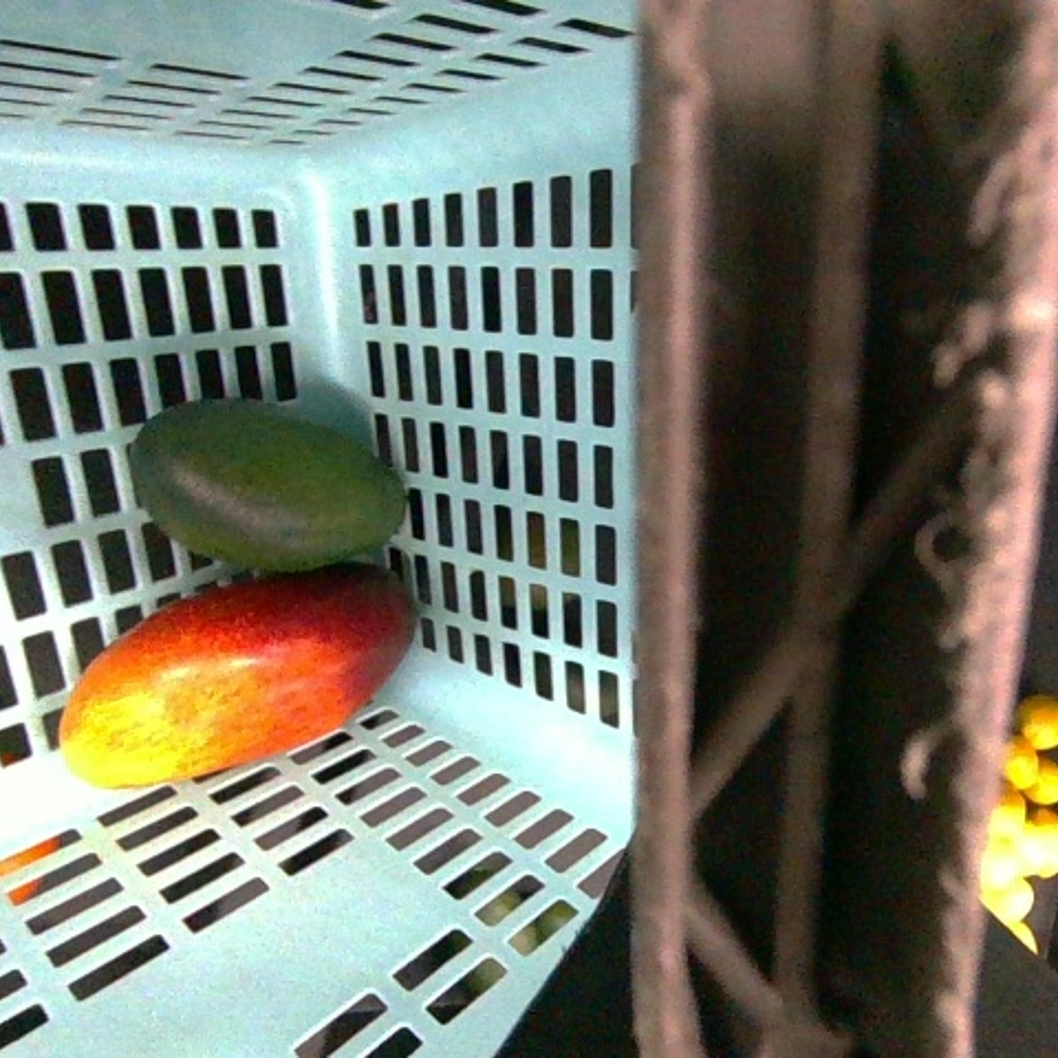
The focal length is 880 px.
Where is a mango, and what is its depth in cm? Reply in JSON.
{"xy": [234, 673], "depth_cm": 26.3}
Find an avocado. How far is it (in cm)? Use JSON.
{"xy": [265, 488], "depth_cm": 26.2}
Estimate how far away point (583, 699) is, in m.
0.30
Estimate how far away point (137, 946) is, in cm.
23.6
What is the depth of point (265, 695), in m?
0.27
